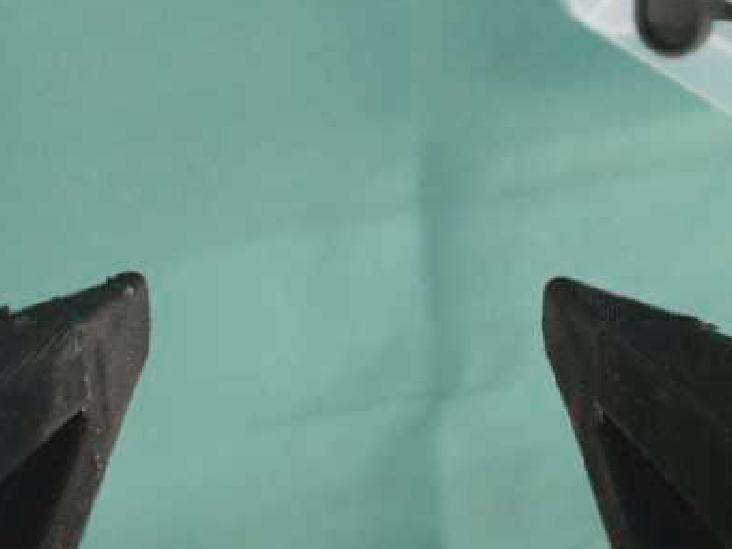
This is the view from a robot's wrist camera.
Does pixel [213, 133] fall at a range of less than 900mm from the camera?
Yes
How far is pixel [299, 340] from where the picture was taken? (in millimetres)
450
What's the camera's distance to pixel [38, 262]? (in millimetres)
413
